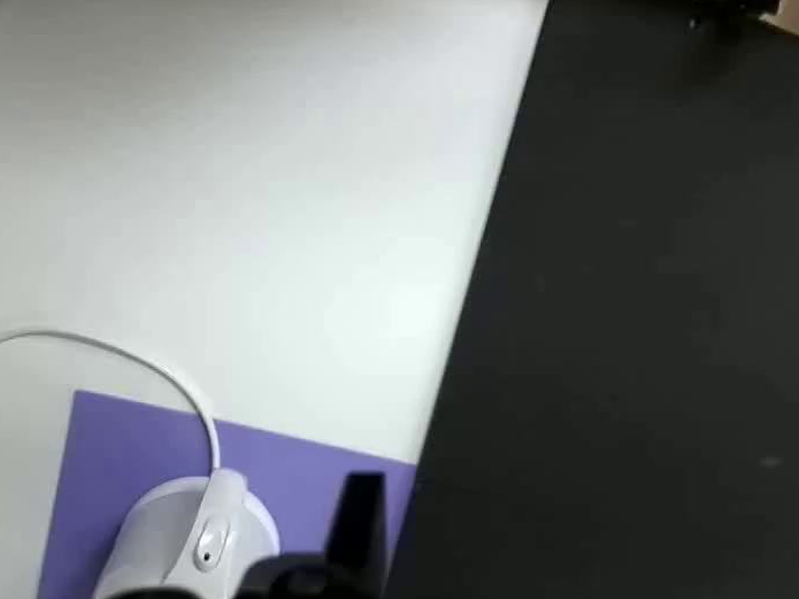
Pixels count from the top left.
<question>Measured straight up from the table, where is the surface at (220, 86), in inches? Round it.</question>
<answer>It's 0 in up.</answer>
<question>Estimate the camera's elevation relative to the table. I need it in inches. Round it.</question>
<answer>It's 27 in up.</answer>
